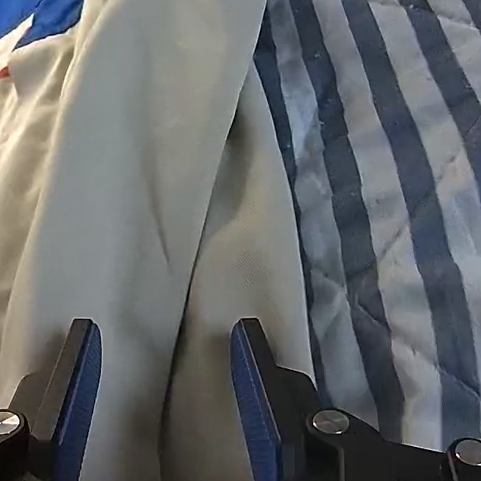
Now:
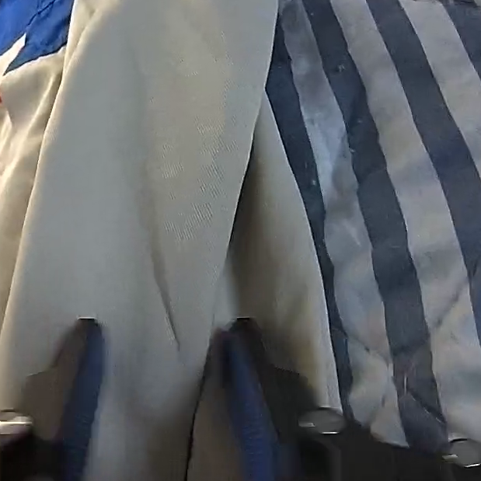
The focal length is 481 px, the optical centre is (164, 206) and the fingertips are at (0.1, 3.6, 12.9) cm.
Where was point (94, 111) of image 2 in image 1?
[106, 83]
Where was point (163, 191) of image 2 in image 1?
[164, 150]
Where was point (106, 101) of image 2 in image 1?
[118, 74]
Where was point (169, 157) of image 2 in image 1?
[170, 122]
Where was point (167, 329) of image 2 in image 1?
[161, 261]
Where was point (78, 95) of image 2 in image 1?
[93, 69]
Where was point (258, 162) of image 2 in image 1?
[247, 133]
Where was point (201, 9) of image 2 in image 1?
[204, 0]
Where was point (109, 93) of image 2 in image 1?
[120, 67]
